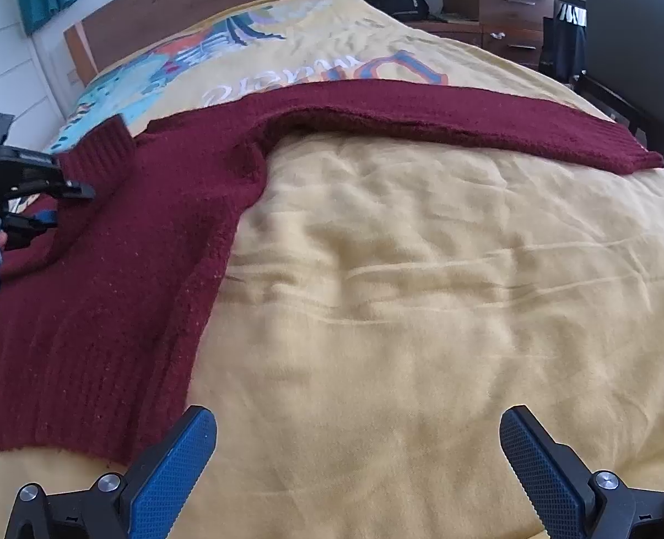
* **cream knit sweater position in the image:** not in view
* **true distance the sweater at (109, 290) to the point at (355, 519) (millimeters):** 225
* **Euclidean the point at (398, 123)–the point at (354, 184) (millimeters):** 78
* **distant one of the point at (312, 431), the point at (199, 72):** point at (199, 72)
